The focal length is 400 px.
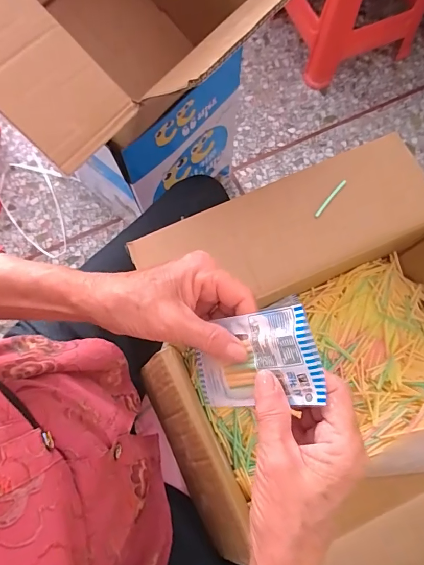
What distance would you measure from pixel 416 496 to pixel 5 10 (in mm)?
674

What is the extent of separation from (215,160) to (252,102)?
1.256 feet

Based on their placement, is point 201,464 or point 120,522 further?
point 201,464

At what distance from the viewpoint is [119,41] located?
67.9cm

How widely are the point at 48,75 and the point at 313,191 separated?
0.33 metres

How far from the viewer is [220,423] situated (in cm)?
60.5

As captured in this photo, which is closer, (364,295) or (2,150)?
(364,295)

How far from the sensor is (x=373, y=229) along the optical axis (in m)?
0.49

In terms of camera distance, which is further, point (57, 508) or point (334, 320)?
point (334, 320)

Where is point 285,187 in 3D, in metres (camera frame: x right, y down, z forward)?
(0.091, -0.117, 0.490)

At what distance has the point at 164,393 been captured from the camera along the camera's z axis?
47.5 centimetres

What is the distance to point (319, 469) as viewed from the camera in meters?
0.23

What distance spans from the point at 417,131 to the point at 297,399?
123.2 cm

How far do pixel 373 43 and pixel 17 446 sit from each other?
1.37 meters

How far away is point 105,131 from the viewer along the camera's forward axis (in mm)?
456

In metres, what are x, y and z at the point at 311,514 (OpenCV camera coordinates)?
(0.055, 0.129, 0.219)

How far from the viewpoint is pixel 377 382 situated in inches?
24.81

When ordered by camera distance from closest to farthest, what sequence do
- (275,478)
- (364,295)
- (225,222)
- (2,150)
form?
(275,478)
(225,222)
(364,295)
(2,150)

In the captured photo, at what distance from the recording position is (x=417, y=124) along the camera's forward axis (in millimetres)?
1213

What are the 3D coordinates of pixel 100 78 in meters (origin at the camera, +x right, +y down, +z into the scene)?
(-0.130, -0.237, 0.460)

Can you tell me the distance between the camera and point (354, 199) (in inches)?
19.51

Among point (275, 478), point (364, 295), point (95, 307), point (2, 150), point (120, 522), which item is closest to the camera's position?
point (275, 478)

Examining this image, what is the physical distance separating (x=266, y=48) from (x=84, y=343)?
3.987 feet
